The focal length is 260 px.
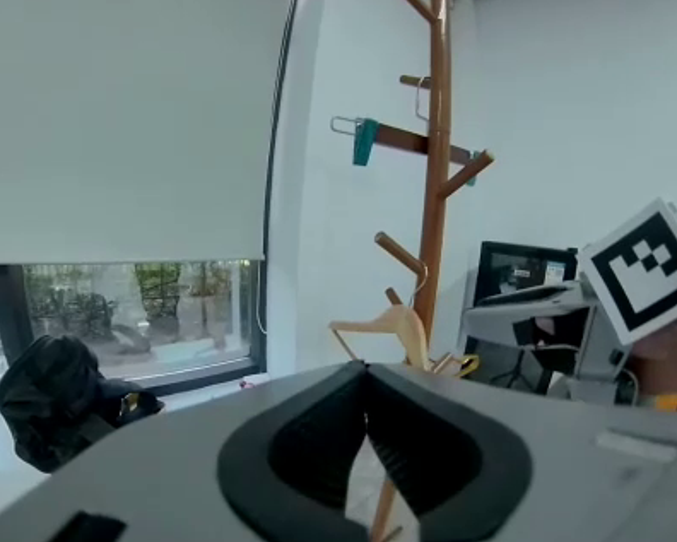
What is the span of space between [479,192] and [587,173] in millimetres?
588

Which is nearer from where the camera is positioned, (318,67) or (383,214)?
(318,67)

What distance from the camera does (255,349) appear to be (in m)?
1.102

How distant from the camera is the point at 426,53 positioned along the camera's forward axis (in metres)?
1.010

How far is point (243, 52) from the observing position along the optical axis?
28.27 inches

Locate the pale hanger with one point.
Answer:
[387,334]

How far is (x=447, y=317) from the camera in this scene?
149.7 cm

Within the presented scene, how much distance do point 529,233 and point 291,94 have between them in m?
1.319

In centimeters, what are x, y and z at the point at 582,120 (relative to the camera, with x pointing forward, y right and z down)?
(82.8, 121.4, -71.4)

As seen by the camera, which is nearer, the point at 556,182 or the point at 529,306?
the point at 529,306

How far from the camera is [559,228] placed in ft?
3.372

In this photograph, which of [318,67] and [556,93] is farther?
[556,93]

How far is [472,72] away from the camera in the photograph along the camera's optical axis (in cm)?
117.4

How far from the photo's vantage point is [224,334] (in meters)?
1.157

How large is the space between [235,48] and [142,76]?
1.122 ft

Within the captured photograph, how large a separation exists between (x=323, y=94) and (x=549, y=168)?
1.177 meters

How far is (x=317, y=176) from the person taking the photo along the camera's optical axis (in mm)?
783

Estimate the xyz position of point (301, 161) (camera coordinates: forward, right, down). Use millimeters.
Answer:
(764, -120, -344)
